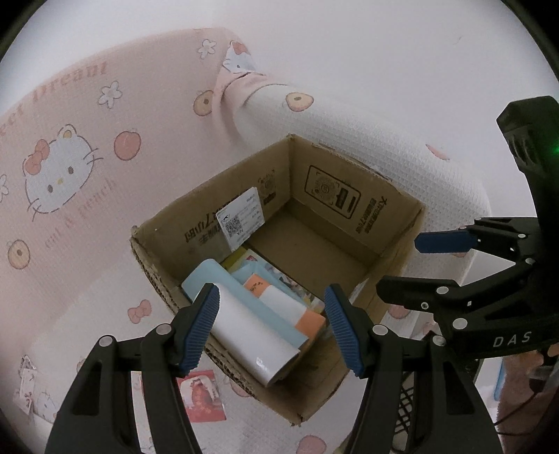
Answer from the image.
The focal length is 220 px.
At what distance from the camera does the red card at (x=201, y=395) appear? Measure in centimetres.
25.1

What's the camera's distance to the white roll at (x=252, y=335)? Measure in centimetres.
16.7

Less than 20 cm between the lens and the point at (x=215, y=125)? Reply YES or NO.
NO

What is the Euclidean distance between the red card at (x=201, y=395) and the white roll at (x=252, y=335)? Measure in centimetres.
21.2

Checking: how far is the point at (x=338, y=130) from my camera right now? Measure in centimetres.
31.1

Of the point at (x=144, y=156) and the point at (x=212, y=403), which one is farther from the camera?
point at (x=144, y=156)

What's the length of the vector from the point at (x=252, y=401) to the point at (x=256, y=141)? Measure in centimetres.
49.3

